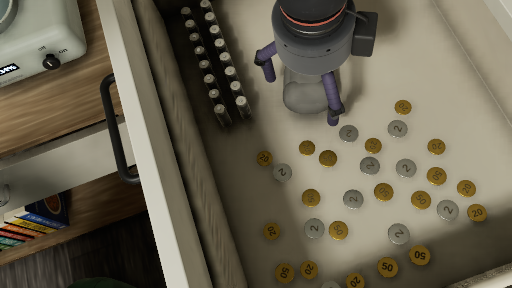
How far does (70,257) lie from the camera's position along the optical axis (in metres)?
1.247

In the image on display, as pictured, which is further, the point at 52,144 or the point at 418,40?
the point at 52,144

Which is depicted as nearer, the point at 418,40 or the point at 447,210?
the point at 447,210

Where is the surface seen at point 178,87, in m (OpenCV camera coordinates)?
(-0.102, -0.074, 0.584)

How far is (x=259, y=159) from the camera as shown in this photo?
1.938 feet

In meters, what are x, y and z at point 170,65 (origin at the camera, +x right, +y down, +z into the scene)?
(-0.113, -0.104, 0.586)

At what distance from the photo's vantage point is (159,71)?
1.605 ft

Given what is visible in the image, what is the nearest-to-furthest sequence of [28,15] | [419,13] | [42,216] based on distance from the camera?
[419,13], [28,15], [42,216]

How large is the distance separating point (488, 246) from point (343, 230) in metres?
0.166

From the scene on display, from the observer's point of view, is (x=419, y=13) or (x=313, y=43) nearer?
(x=313, y=43)

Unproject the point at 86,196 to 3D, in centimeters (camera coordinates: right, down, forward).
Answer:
(-49.2, 15.2, 128.5)

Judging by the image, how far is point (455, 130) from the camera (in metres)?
0.568

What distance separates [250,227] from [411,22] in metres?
0.367

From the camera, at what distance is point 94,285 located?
3.383 feet

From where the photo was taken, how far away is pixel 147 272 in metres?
1.200

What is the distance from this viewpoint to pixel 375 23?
1.420ft

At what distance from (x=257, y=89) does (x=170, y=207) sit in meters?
0.309

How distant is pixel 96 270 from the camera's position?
1223mm

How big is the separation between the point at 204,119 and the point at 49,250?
0.887 metres

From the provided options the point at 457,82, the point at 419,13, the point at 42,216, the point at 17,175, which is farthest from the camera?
the point at 42,216

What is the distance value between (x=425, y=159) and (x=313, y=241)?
0.577 ft

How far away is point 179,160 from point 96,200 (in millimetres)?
926

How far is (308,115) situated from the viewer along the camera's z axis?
605 millimetres
